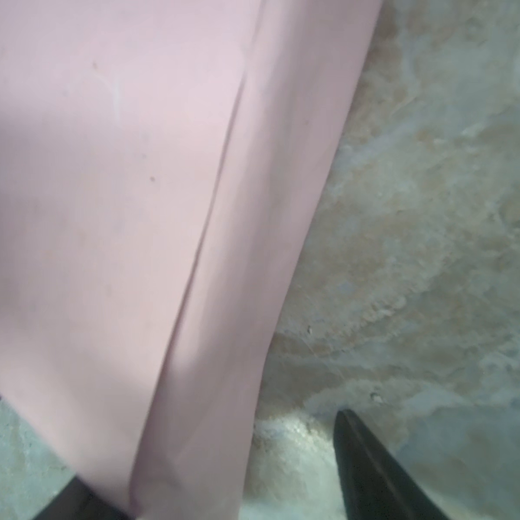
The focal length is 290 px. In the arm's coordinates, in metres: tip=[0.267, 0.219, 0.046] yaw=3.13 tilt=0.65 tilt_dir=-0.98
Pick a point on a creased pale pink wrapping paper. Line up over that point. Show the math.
Creased pale pink wrapping paper: pixel (135, 128)
Where the gripper would land: (279, 389)
Offset right in the picture ≈ -0.007 m
Offset up in the picture ≈ 0.074 m
Picture right, in the arm's axes = (cos(yaw), sin(yaw)) = (cos(3.13), sin(3.13)) = (-1.000, 0.012)
Picture up, in the arm's axes = (-sin(yaw), cos(yaw)) = (-0.012, -1.000)
Move = offset right × picture right + offset up × picture up = -0.007 × (-1.000, 0.012) + 0.074 × (-0.012, -1.000) = (0.006, -0.074) m
Goal = tip + move = (0.267, 0.219) + (0.006, -0.074) = (0.273, 0.145) m
Distance to move = √(0.006² + (-0.074)²) = 0.074 m
Lined up before the move (within 0.02 m)? 0.074 ≥ 0.02, so no
